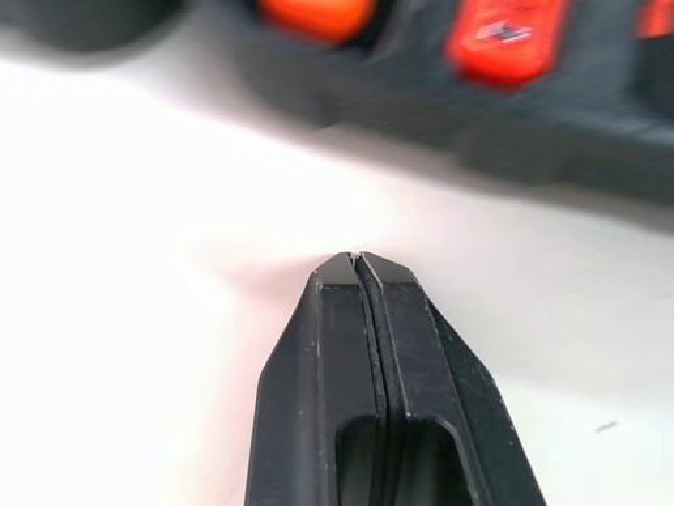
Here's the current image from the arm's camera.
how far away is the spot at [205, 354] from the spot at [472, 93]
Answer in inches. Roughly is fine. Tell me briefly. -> About 3 in.
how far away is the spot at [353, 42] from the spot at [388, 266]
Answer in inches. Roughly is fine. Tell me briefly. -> About 2 in.
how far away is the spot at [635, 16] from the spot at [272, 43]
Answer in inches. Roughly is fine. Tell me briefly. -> About 3 in.
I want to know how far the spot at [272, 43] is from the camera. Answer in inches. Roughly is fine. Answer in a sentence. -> It's 4 in away.
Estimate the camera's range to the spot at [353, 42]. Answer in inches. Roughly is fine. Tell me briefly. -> Approximately 4 in.
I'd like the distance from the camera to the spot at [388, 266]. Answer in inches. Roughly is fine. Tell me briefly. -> About 4 in.
